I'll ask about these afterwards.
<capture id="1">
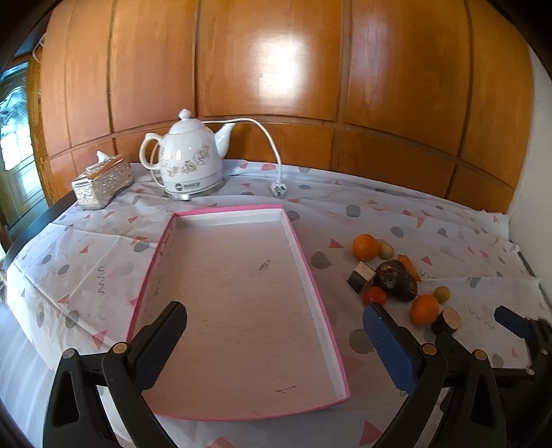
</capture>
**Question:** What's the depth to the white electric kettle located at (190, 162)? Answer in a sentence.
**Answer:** I'd say 38.9cm.

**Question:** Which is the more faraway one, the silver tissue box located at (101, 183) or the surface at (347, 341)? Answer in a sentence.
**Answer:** The farther one is the silver tissue box located at (101, 183).

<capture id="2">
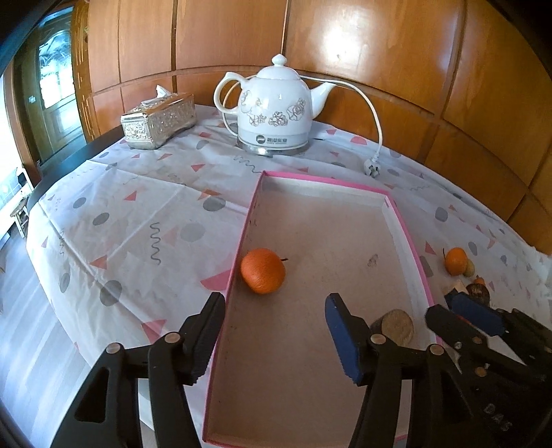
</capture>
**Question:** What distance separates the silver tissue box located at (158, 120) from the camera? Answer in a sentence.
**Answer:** It's 36.2cm away.

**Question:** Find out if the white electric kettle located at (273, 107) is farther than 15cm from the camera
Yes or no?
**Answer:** yes

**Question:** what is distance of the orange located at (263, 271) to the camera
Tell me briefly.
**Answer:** Somewhere near 16.3cm.

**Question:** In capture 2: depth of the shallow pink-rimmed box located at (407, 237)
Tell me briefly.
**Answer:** Somewhere near 21.6cm.

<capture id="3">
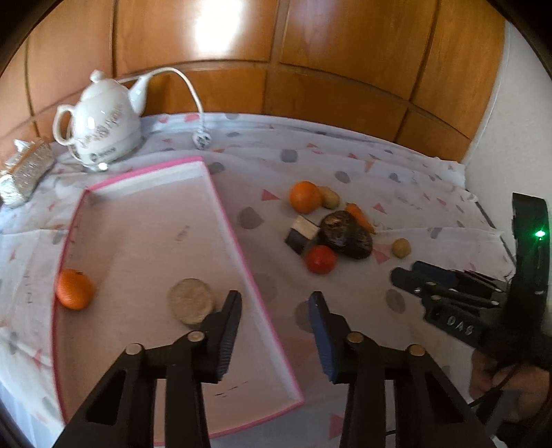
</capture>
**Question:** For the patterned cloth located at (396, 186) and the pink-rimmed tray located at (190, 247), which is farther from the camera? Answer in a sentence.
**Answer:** The patterned cloth, it's more distant.

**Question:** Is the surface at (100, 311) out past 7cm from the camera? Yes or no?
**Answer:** yes

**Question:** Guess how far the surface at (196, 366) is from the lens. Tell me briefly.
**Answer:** Close to 6.2cm.

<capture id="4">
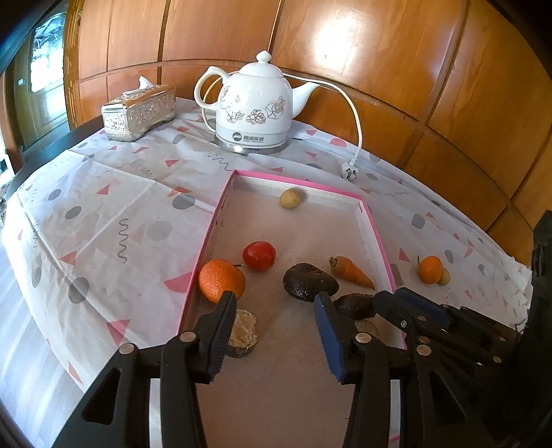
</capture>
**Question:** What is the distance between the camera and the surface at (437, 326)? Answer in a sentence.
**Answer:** I'd say 9.1cm.

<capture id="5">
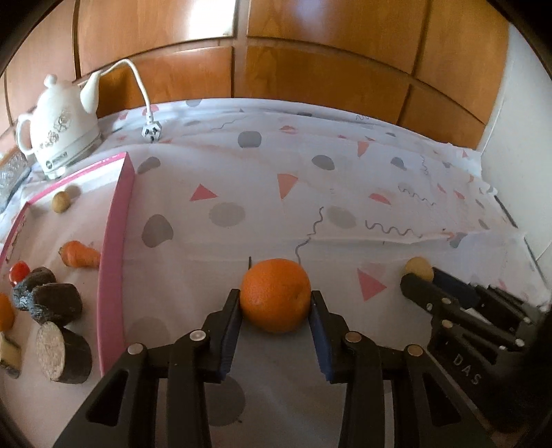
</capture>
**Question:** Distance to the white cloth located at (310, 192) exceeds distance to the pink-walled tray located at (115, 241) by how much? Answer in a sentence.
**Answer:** The gap is 9.0cm.

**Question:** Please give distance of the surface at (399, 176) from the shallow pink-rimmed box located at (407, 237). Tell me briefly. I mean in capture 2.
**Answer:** About 24.0cm apart.

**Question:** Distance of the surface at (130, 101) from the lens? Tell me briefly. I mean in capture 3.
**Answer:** 25.9cm from the camera.

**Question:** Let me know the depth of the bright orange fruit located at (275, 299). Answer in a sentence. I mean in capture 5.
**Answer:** The bright orange fruit located at (275, 299) sits about 9.7cm away.

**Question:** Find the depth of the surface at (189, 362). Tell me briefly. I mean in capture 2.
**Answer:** Somewhere near 6.2cm.

